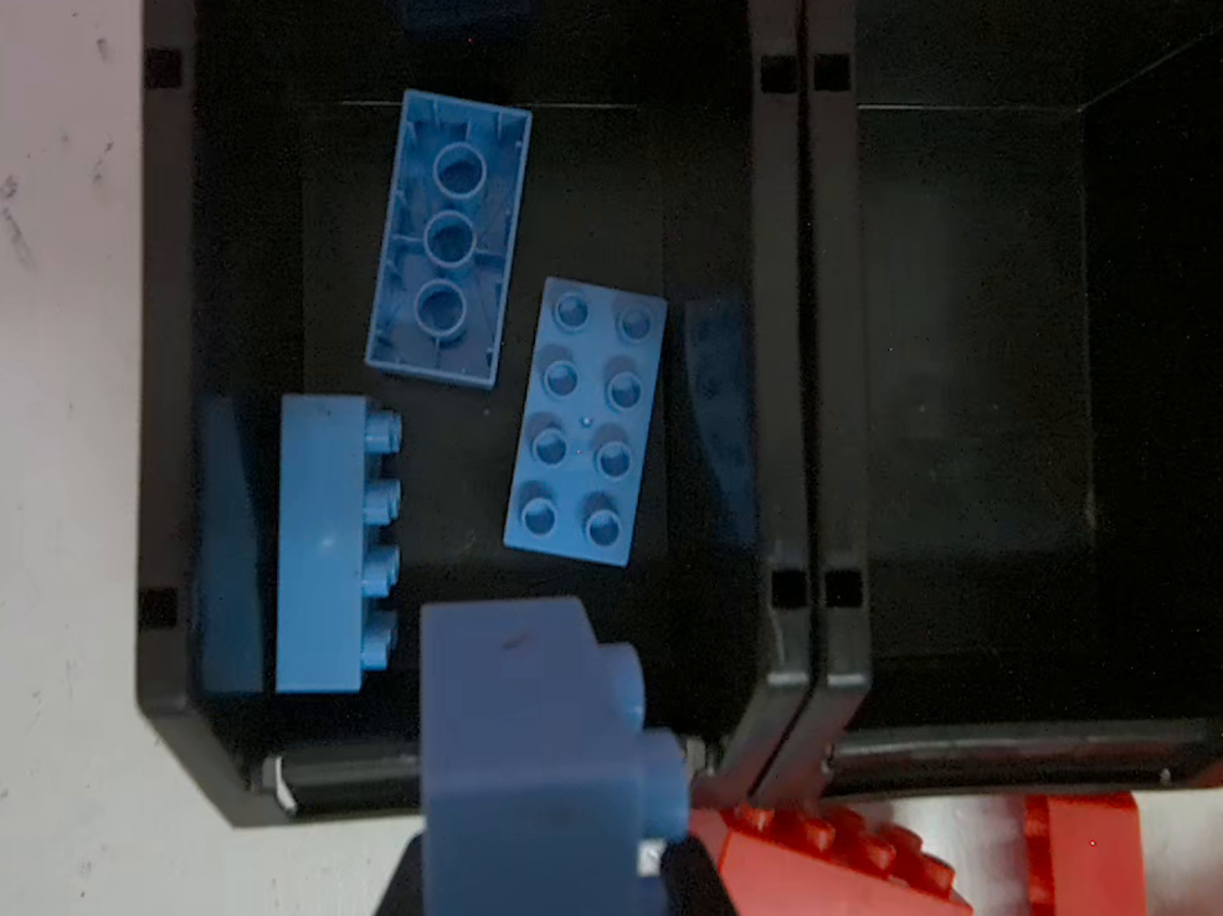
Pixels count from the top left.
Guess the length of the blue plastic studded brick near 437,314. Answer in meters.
0.066 meters.

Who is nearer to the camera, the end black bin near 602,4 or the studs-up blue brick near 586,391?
The end black bin.

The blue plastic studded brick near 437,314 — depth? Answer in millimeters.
210 millimeters.

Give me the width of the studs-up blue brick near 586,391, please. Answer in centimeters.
3.1 centimeters.

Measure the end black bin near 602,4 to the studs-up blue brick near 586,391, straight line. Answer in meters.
0.083 meters.

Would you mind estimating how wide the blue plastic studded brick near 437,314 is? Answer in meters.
0.032 meters.

